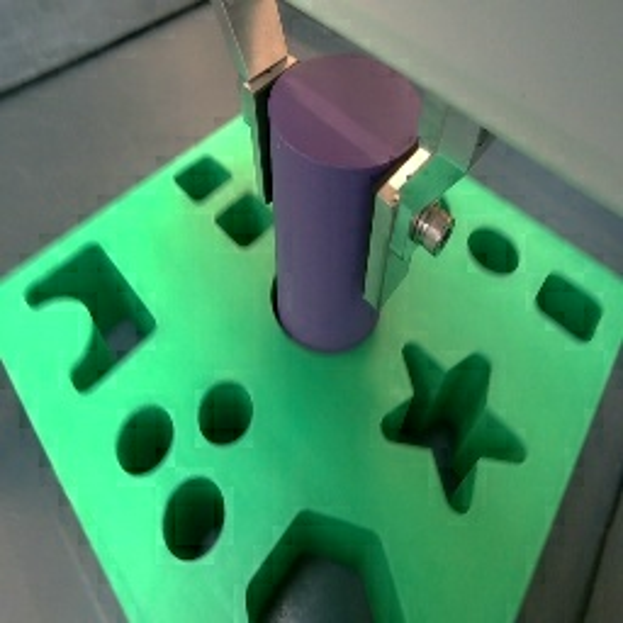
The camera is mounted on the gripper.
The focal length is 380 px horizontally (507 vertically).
Estimate the camera's range to the spot at [371, 548].
=> roughly 14.2 cm
How far does the spot at [47, 174] lie from the point of view of this shot?
=> roughly 29.8 cm
Can you see whether the spot at [595, 417] or the spot at [66, 531] is farther from the camera?
=> the spot at [595, 417]
i need the depth for the spot at [451, 307]
=> roughly 18.1 cm
